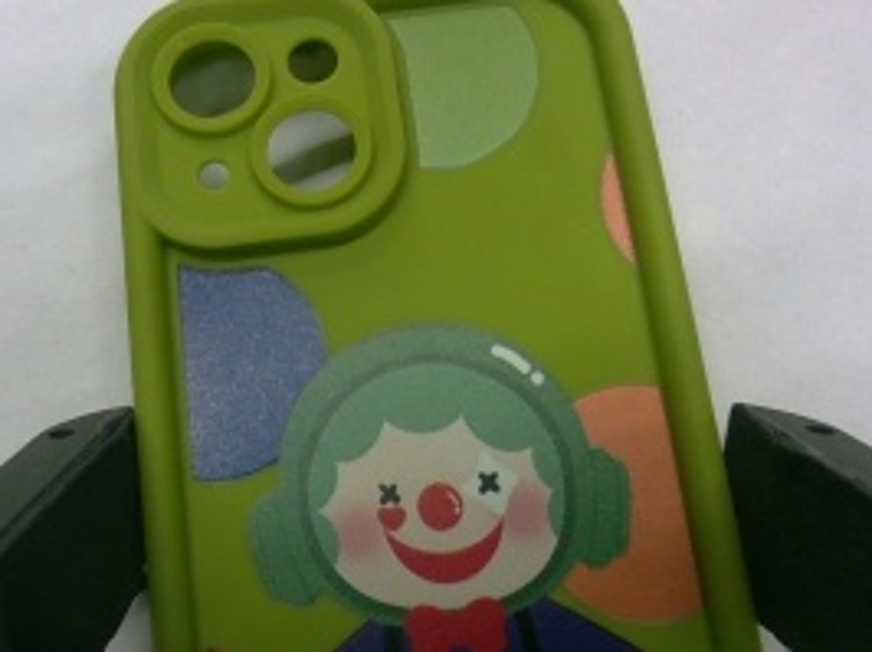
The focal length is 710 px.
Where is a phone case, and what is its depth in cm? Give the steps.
Position in the image: (454, 601)
Endpoints: (137, 418), (703, 375)
Size in the image = √((703 − 137)² + (418 − 375)²) = 568 px
Actual size ≈ 7.0 cm
Distance = focal length × actual size / size in the image = 710 × 7.0 / 568 = 8.8 cm
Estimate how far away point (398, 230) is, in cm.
9.1
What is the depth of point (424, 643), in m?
0.083
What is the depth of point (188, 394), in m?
0.089
